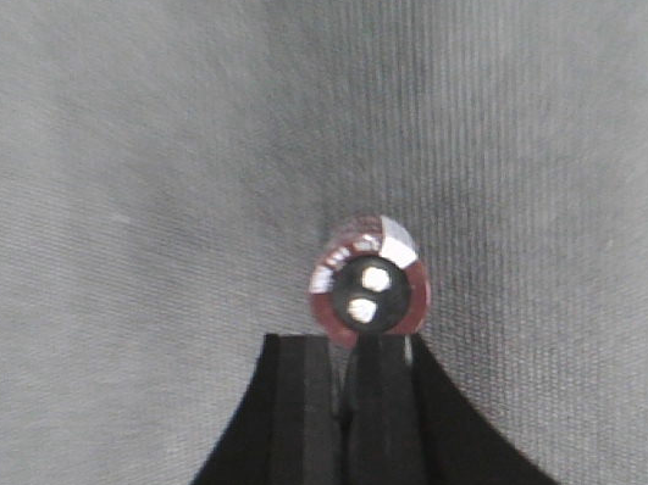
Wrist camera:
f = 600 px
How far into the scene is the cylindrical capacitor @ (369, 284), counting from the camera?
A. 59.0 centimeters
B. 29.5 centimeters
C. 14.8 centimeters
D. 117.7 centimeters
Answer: C
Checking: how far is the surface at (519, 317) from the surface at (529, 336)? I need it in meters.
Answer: 0.007 meters.
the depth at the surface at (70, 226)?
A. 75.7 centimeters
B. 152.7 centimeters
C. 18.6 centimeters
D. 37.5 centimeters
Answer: C
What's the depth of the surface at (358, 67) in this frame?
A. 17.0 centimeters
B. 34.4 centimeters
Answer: A
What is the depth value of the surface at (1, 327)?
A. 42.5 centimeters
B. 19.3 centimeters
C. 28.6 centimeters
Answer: B
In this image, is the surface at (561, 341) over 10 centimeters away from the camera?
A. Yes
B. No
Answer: A
